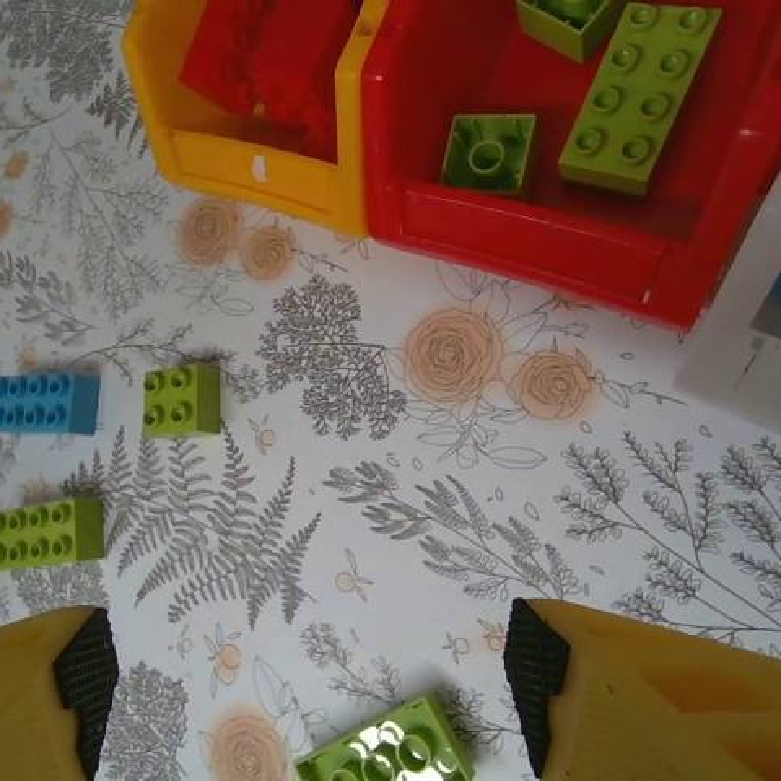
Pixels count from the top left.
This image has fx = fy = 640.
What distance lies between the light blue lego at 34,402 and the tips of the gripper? approx. 0.291 m
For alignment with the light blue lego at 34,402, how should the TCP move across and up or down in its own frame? left: 0.144 m; down: 0.079 m
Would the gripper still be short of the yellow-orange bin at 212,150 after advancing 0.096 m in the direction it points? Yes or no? yes
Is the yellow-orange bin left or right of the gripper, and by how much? left: 0.040 m
